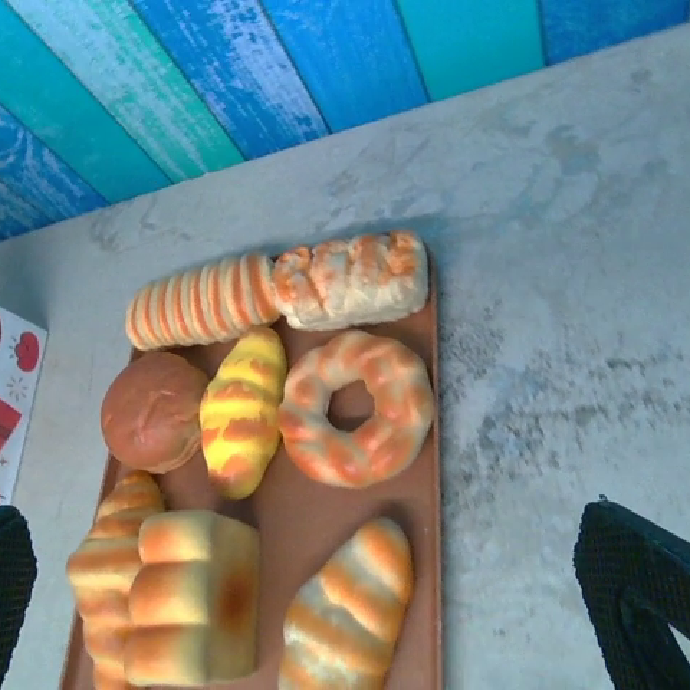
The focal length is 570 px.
Going to the croissant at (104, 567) and then back again, does the gripper move rightward first, in the camera's view? Return JSON.
=> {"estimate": "no"}
If this photo were flipped left-to-right, on which side would the croissant appear, right or left? Return JSON.
=> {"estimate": "right"}
